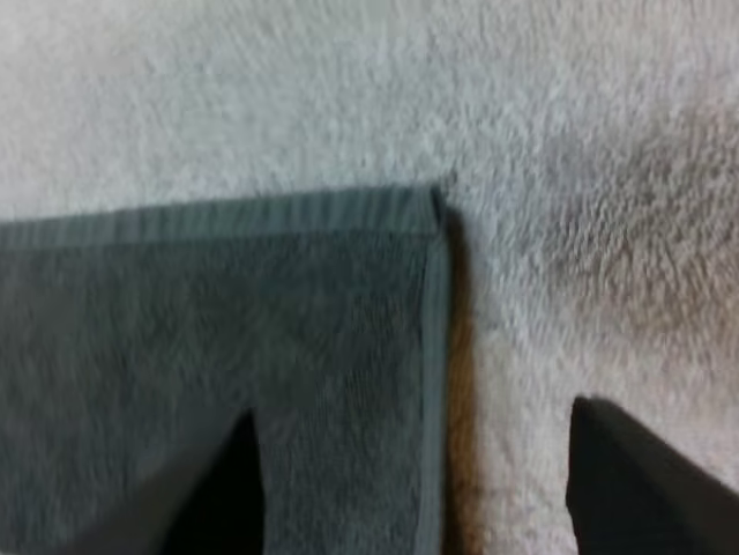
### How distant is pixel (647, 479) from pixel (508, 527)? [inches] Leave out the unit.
5.4

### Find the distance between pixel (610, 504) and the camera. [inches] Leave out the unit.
4.0

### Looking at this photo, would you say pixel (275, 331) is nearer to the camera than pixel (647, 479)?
no

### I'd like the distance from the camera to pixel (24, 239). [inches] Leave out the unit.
13.5

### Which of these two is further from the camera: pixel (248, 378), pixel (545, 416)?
pixel (248, 378)

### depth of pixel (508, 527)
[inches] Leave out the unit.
8.6

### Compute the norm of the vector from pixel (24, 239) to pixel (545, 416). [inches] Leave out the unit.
10.4

